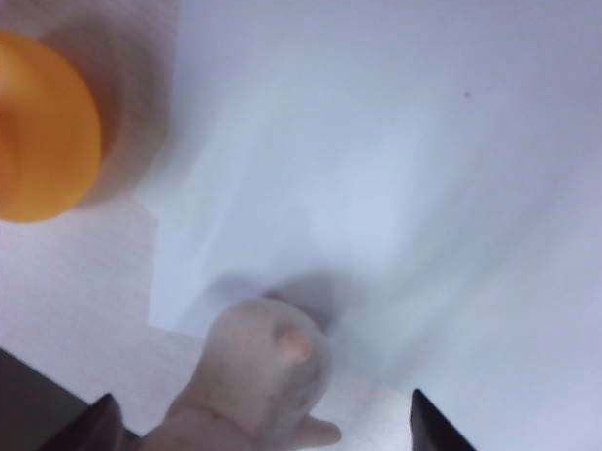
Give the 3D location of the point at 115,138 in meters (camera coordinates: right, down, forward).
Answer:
(-0.052, -0.025, 0.126)

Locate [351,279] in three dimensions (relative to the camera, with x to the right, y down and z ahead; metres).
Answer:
(0.014, 0.015, 0.125)

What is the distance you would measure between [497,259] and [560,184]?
24 mm

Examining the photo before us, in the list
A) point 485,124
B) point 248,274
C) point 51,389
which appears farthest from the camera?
point 51,389

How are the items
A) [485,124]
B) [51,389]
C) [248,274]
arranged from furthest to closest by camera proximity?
[51,389]
[248,274]
[485,124]

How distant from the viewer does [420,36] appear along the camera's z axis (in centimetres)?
10.6

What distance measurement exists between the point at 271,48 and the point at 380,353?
0.09 m

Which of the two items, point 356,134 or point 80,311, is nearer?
point 356,134

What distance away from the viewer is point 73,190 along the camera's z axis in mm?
115

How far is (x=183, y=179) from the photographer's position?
12.6 centimetres

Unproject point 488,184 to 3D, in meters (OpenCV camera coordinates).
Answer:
(0.048, -0.010, 0.113)

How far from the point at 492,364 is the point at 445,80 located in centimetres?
7.9

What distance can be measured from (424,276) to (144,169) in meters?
0.08

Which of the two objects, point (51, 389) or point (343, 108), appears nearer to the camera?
point (343, 108)

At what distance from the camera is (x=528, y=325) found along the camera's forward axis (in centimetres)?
12.0

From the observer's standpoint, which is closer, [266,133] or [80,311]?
[266,133]

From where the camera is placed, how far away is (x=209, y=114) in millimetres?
120

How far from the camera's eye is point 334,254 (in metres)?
0.12

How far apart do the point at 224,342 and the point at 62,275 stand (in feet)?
0.21

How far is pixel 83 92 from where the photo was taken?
11.1 centimetres

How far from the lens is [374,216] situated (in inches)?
4.70

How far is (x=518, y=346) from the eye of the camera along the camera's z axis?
0.12 metres
